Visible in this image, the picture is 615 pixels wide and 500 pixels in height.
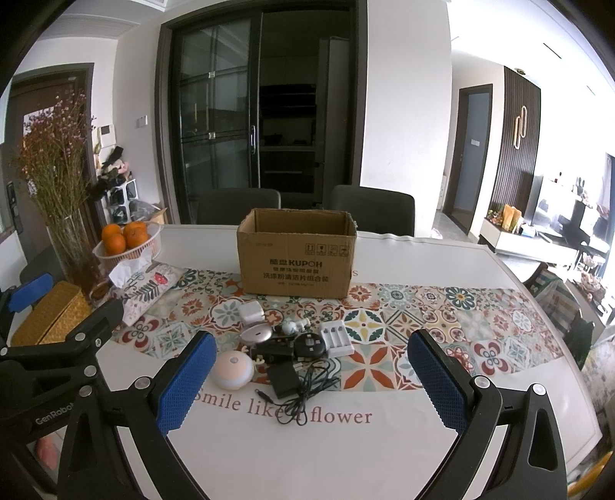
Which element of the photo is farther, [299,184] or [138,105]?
[299,184]

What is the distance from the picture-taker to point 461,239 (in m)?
2.597

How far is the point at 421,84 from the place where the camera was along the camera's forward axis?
43.17 inches

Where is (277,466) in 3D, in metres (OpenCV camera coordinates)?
(-0.044, 0.265, 0.225)

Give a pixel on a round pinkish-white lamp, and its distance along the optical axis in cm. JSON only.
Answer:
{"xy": [233, 370], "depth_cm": 32.1}

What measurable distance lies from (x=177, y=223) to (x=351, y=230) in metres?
1.879

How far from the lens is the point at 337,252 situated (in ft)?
1.446

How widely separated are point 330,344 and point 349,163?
4.732ft

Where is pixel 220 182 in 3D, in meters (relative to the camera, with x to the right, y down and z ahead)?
(-0.720, -0.652, 1.712)

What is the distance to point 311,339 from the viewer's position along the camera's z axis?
0.392m

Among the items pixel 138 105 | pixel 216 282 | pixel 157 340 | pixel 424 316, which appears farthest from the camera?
pixel 138 105

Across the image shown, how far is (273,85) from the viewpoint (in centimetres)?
265.7

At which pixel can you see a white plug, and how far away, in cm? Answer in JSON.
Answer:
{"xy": [252, 312], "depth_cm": 43.4}

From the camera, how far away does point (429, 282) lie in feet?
1.905

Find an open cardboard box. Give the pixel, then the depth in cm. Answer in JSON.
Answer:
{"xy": [296, 256], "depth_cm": 45.1}

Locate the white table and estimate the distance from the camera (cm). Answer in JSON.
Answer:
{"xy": [346, 454], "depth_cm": 24.2}

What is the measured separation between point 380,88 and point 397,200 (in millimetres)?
884

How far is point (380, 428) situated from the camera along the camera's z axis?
27.4 centimetres

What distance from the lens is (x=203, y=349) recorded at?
0.317 ft

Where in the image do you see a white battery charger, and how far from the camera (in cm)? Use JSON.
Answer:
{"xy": [337, 339], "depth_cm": 41.5}

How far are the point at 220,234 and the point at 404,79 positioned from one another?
1464mm
